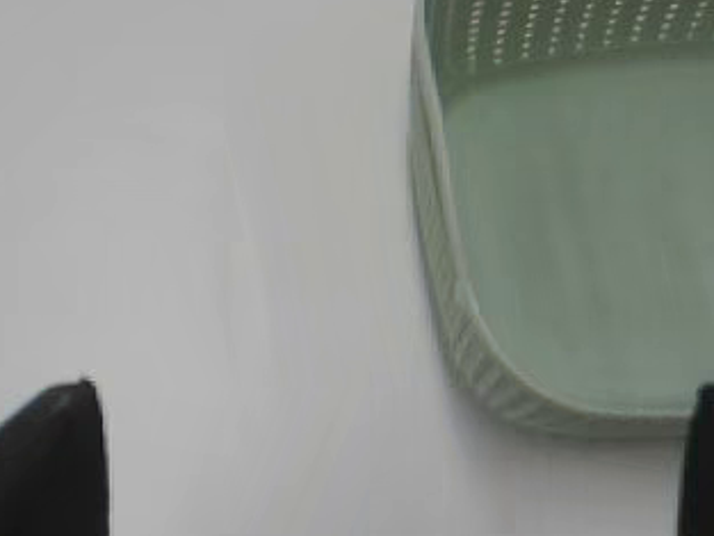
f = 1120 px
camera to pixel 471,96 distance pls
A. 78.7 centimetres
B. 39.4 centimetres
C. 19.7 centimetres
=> B.
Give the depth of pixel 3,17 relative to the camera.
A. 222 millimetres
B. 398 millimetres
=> B.
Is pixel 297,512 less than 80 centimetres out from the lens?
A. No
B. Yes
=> B.
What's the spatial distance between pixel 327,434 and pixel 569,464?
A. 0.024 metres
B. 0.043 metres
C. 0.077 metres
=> C.
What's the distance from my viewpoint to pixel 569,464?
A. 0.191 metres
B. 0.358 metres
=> B.
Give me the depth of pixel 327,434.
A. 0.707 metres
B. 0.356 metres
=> B.
